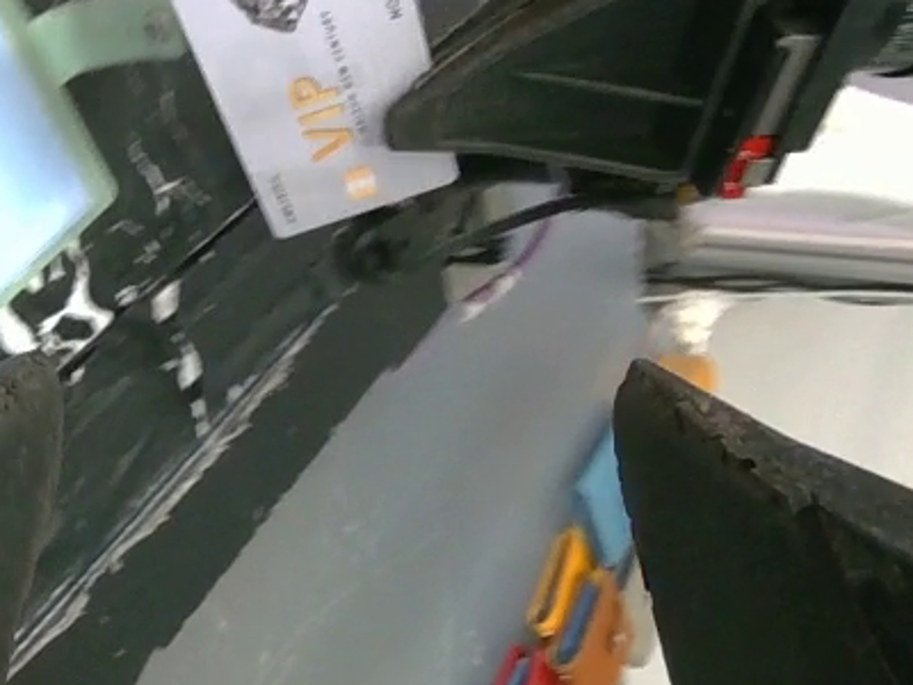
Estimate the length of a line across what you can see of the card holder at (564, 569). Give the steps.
Real size ≈ 8.0 cm
Opposite edges: (532, 634), (584, 534)
Apparent size = √((584 - 532)² + (634 - 534)²) = 113 px
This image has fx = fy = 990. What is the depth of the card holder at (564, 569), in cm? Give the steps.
Distance from the camera = focal length × real size / apparent size = 990 × 8.0 / 113 = 70.1 cm
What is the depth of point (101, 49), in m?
0.31
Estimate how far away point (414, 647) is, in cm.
54.0
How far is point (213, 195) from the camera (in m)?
0.37
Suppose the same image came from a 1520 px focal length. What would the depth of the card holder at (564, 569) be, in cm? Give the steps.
Distance from the camera = focal length × real size / apparent size = 1520 × 8.0 / 113 = 107.6 cm
